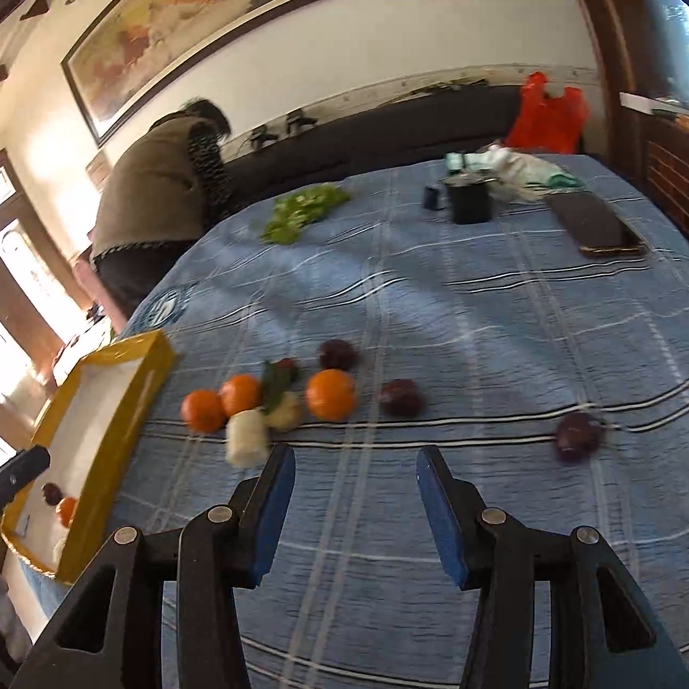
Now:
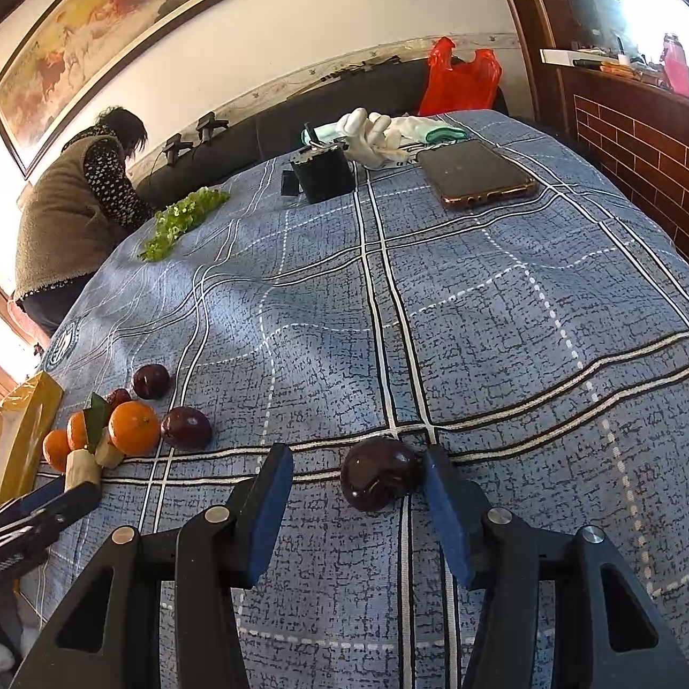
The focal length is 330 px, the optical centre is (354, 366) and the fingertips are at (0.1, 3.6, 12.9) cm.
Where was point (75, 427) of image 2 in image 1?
[241, 388]
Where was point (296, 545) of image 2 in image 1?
[518, 488]
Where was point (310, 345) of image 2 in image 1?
[515, 343]
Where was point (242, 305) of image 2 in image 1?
[437, 302]
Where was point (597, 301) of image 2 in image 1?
out of view
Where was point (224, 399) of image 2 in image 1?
[427, 378]
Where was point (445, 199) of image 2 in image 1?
[582, 247]
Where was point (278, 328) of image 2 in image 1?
[483, 327]
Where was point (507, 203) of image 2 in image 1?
[624, 258]
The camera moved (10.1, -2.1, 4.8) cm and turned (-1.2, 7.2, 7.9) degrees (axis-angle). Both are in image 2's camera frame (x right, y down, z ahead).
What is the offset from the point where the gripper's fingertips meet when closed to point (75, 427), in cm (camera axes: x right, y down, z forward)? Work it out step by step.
In image 1: (241, 388)
Lens distortion: too large to triangulate
Estimated depth ≈ 18.3 cm
Right of the camera ≈ -21.6 cm
Down from the camera ≈ 4.7 cm
From the fingertips = (right, down, depth) - fingertips = (-21.6, 4.7, 18.3) - (0.1, 3.6, 12.9) = (-21.7, 1.1, 5.4) cm
Between the fingers? no
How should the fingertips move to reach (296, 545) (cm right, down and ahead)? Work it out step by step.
In image 1: (518, 488)
Lens distortion: too large to triangulate
Estimated depth ≈ 11.9 cm
Right of the camera ≈ -2.3 cm
Down from the camera ≈ 7.3 cm
From the fingertips = (right, down, depth) - fingertips = (-2.3, 7.3, 11.9) - (0.1, 3.6, 12.9) = (-2.4, 3.7, -1.0) cm
Between the fingers? no
